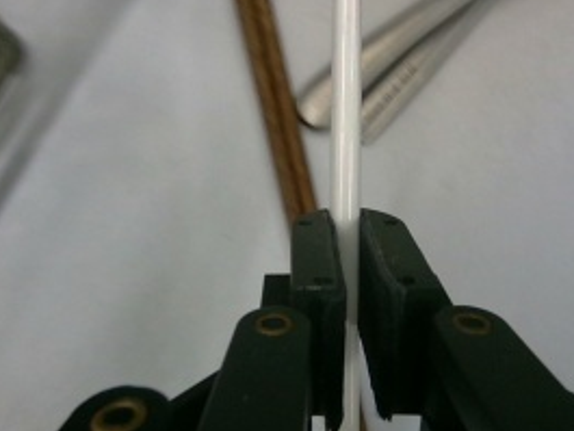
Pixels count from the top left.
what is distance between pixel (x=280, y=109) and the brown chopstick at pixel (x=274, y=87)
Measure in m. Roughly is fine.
I'd say 0.01 metres.
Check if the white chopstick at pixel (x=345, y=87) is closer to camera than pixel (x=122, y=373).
Yes.
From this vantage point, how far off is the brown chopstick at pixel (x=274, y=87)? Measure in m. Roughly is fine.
It's 0.19 metres away.
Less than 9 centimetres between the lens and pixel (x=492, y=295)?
No.
